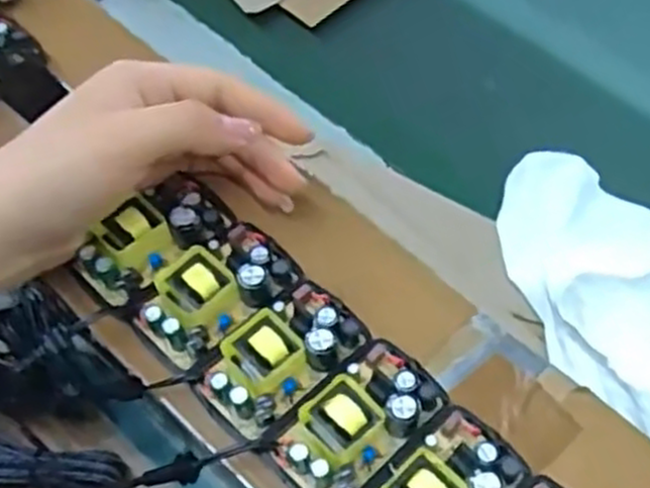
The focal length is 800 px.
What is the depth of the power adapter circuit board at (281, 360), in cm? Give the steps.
Opposite edges: (214, 411), (338, 299)
Actual size ~ 6.8 cm
Size in the image = sqrt((338 - 214)**2 + (411 - 299)**2) = 167 px
Distance = focal length * actual size / size in the image = 800 * 6.8 / 167 = 32.6 cm
